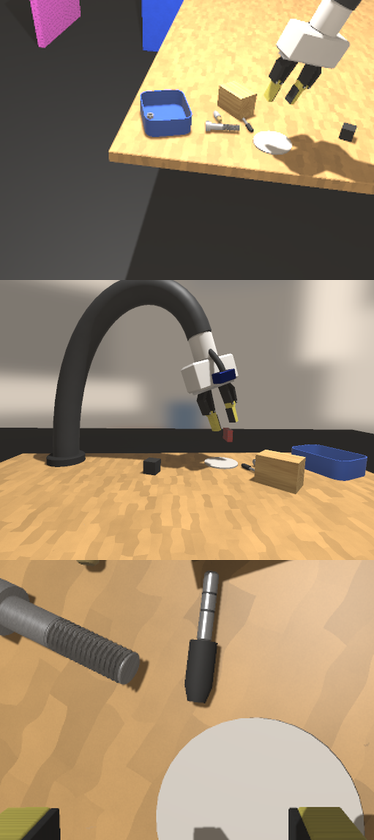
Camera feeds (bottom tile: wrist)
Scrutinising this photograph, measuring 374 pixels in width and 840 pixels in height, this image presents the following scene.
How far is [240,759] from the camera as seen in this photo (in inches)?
8.39

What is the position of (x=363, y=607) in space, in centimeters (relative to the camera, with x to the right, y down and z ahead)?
(7.1, -3.8, 20.0)

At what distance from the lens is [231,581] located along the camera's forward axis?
21.9 cm

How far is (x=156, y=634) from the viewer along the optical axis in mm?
231

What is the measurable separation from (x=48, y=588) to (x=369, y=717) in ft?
0.534

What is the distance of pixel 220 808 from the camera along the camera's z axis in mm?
216

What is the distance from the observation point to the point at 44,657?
0.252 metres

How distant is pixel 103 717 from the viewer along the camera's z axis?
0.241 metres

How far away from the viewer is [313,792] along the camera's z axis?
0.664 ft

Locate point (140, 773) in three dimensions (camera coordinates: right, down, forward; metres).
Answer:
(-0.021, 0.034, 0.234)

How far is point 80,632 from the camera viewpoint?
22.5 cm

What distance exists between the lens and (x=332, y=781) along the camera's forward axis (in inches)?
7.86

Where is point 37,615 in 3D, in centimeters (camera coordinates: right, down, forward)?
(-6.7, -3.8, 23.2)
